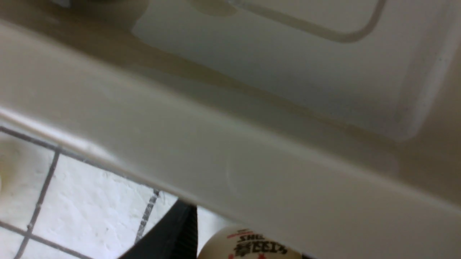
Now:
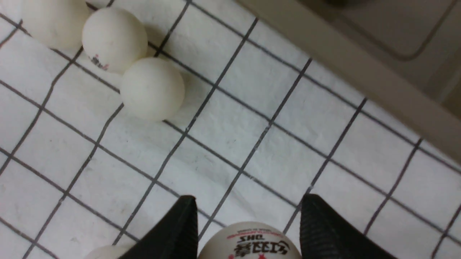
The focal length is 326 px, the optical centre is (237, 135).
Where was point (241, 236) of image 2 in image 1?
on the gripper
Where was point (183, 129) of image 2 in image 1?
[22, 229]
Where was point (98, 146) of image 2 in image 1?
out of view
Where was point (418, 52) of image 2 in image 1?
[379, 15]
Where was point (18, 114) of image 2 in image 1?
out of view
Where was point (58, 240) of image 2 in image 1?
out of view
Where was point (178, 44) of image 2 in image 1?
out of view
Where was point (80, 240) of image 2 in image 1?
out of view
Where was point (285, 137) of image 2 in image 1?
hidden
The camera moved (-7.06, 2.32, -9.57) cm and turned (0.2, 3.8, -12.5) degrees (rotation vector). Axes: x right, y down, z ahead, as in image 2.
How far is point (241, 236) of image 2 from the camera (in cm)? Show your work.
Same point in image 1: it moves with the camera, so can't triangulate
Estimated depth ~ 9.5 cm
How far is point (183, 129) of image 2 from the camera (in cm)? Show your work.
Same point in image 1: (22, 229)
Lens distortion: small
Corrected for the turn = (22, 229) rotated by (-0.2, -3.8, 12.5) degrees = (-27, 181)
Shift in x = -27 - 183 = -210 px
Pixels from centre = -27 - 237 = -264 px
Depth = (focal length * move right - pixels from centre * move ahead) / shift = (326 * (-7.06) - (-264) * (-9.57)) / (-210) = (-2301.56 - 2526.48) / (-210) = -4828.04 / (-210) = 23.0 cm
